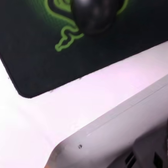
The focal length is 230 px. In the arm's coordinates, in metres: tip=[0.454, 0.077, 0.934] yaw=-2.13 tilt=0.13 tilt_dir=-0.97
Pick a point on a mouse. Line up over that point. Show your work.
Mouse: at (95, 5)
Where the gripper would land: (51, 58)
Gap right in the picture: about 0.049 m
Gap up in the picture: about 0.065 m
Picture right, in the arm's axes = (cos(yaw), sin(yaw)) = (cos(-2.13), sin(-2.13)) = (-0.531, -0.848)
Picture up, in the arm's axes = (-sin(yaw), cos(yaw)) = (0.848, -0.531)
Move = gap right * picture right + gap up * picture up = 0.049 * (-0.531, -0.848) + 0.065 * (0.848, -0.531) = (0.029, -0.076) m
New position = tip + move = (0.454, 0.077) + (0.029, -0.076) = (0.483, 0.001) m
Distance to move = sqrt(0.029^2 + (-0.076)^2) = 0.081 m
Lined up before moving (within 0.02 m)? 0.081 >= 0.02, so no
